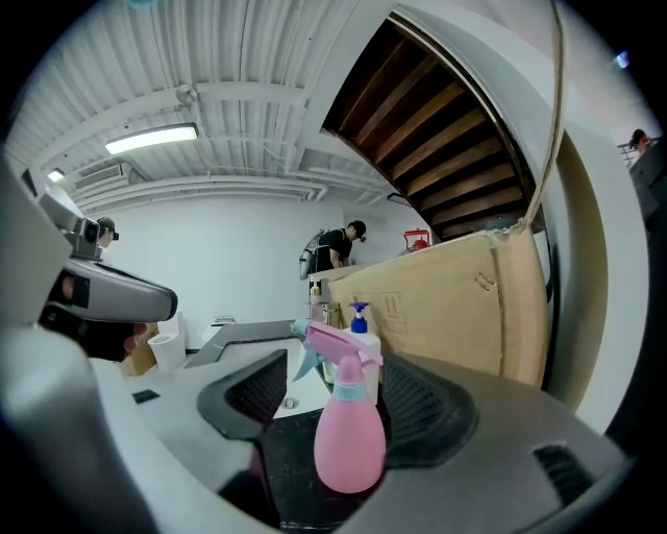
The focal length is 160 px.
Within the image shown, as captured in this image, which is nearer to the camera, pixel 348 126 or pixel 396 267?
pixel 396 267

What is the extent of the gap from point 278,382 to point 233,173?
115.79 inches

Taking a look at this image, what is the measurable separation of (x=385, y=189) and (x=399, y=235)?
116.3cm

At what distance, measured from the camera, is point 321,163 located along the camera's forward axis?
204.6 centimetres

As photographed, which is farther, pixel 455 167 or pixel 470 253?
pixel 455 167

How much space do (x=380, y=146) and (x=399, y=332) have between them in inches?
76.77

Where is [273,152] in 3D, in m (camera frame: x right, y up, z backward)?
(-0.814, 1.591, -1.759)

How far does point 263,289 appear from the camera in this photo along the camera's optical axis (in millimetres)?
2211

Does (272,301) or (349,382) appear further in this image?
(272,301)

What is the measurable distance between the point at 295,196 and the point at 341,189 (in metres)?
0.887

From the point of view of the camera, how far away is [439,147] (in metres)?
1.062

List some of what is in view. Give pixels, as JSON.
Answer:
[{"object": "spray bottle", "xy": [348, 444]}]

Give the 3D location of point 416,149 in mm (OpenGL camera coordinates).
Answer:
(850, 1253, -1285)

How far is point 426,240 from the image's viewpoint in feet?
1.969

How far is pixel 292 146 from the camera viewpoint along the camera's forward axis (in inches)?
58.01

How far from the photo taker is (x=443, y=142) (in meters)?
1.006

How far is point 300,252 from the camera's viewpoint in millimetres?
2495

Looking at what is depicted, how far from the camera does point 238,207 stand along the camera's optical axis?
2.142 metres
